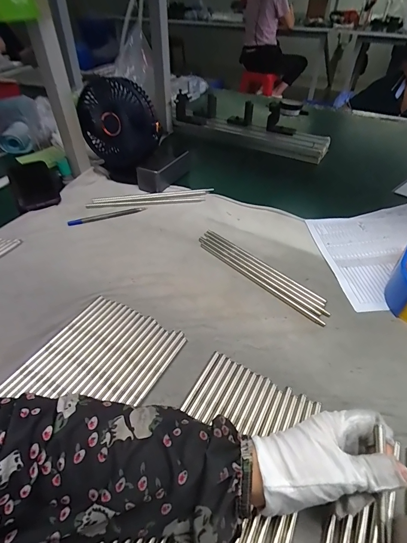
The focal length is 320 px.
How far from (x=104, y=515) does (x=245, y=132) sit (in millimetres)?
887

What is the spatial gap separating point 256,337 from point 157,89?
0.753 metres

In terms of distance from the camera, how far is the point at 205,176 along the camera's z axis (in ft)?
2.548

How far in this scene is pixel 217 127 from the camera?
893mm

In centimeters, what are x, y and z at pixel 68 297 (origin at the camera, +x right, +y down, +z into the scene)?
(-18.8, 3.7, 44.0)

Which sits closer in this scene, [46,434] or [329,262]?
[46,434]

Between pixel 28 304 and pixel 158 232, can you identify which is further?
pixel 158 232

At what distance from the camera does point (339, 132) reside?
110.1cm

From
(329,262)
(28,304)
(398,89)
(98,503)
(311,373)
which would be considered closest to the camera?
(98,503)

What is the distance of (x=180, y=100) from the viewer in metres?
0.883

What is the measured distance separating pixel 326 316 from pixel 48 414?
342 mm

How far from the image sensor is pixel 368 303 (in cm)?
44.3

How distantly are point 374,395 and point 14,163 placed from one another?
0.857m

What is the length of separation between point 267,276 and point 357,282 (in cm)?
13.5

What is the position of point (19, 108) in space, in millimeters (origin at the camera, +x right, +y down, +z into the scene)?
(-522, -464, 898)

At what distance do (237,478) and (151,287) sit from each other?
0.930ft

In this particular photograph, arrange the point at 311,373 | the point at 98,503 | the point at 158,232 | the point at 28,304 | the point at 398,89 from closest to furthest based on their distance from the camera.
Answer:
the point at 98,503 → the point at 311,373 → the point at 28,304 → the point at 158,232 → the point at 398,89

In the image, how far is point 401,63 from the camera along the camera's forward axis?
1.728m

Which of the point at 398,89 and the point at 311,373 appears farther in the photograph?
the point at 398,89

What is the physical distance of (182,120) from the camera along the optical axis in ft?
3.052

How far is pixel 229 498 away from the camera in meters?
0.225

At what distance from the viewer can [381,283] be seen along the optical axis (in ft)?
1.551

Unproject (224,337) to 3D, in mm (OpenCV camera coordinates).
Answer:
(26, 83, 398)
